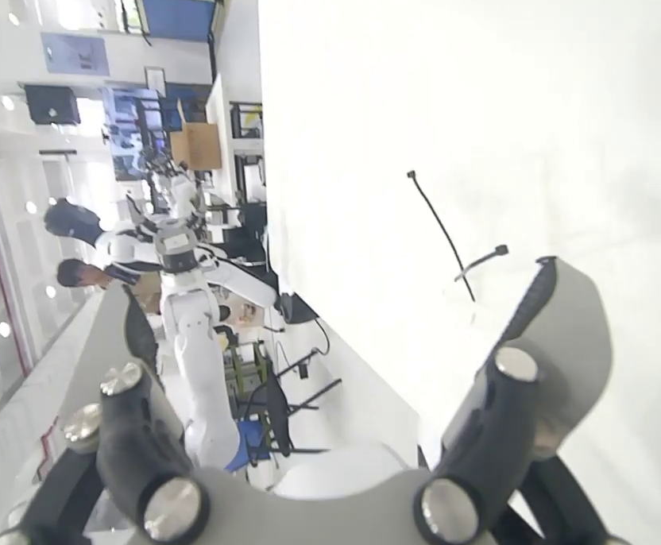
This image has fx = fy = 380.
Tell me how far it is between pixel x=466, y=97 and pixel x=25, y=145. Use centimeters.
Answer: 686
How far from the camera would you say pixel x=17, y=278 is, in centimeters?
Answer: 499
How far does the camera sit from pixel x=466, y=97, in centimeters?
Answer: 24
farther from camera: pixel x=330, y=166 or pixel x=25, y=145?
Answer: pixel x=25, y=145
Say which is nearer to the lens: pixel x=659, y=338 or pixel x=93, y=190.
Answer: pixel x=659, y=338
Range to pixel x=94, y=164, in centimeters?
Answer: 507
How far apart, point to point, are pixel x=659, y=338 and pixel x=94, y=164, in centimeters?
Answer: 627
